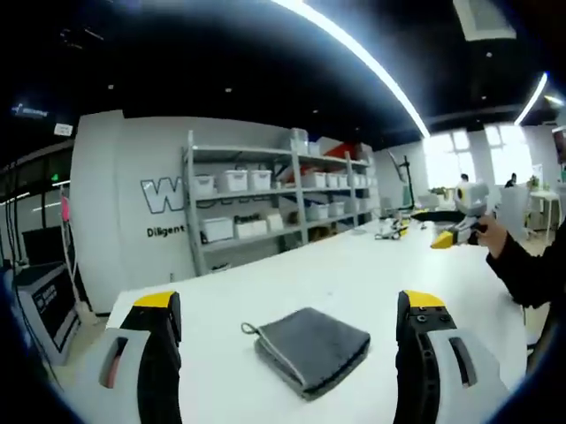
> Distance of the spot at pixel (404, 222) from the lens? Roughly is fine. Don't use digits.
one hundred twenty-six centimetres
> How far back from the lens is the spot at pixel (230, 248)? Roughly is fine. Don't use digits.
two hundred fifty-nine centimetres
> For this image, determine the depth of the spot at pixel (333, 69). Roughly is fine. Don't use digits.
two hundred two centimetres
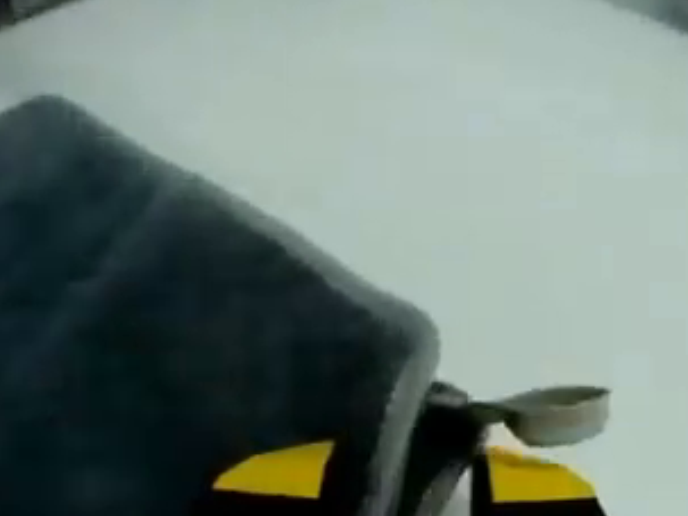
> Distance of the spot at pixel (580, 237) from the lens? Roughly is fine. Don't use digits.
twenty-two centimetres
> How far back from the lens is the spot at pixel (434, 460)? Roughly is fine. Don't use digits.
eleven centimetres
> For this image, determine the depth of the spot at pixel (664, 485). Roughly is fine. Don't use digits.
thirteen centimetres
